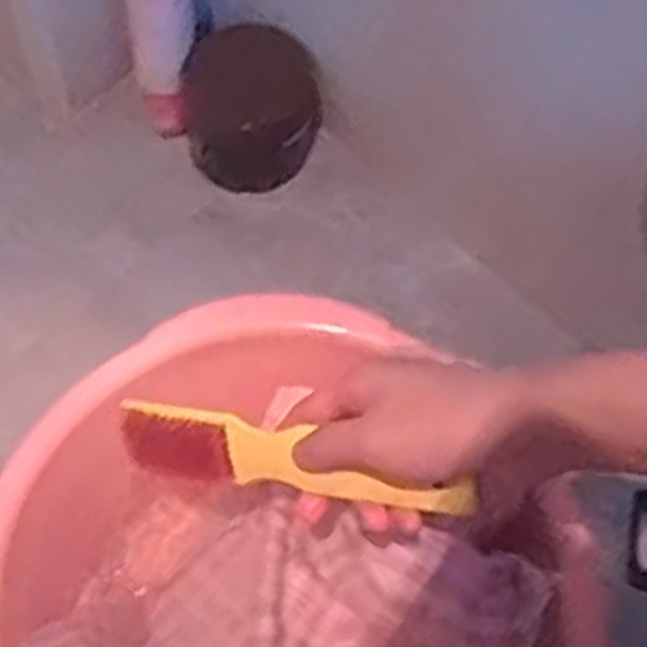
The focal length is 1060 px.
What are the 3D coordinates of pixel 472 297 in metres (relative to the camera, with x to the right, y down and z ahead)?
(0.117, -0.020, 0.852)

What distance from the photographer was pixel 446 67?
793 mm

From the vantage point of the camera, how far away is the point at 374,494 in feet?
1.548

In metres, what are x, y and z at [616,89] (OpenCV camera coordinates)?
(0.189, -0.151, 0.718)

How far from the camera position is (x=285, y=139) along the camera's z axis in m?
0.841

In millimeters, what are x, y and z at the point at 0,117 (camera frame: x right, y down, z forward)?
(-279, -178, 912)

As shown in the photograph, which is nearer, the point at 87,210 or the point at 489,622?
the point at 489,622

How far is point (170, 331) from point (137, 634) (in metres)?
0.186

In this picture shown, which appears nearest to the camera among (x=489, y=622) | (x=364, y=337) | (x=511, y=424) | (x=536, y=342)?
(x=511, y=424)

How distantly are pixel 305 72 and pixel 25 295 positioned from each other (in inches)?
11.01

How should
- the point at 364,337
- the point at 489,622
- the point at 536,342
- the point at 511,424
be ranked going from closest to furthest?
the point at 511,424 → the point at 489,622 → the point at 364,337 → the point at 536,342

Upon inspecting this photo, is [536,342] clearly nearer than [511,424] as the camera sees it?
No

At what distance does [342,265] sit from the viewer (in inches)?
33.93

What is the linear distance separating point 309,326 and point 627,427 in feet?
0.931

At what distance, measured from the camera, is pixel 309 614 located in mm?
593

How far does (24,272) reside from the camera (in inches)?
33.22

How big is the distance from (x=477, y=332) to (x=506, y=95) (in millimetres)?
181

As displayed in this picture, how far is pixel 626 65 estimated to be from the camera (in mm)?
702

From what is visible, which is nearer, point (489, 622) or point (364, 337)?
point (489, 622)

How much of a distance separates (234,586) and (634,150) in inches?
15.51

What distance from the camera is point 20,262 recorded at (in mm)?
849

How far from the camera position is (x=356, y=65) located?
0.849 meters

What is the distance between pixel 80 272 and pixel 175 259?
0.253 feet
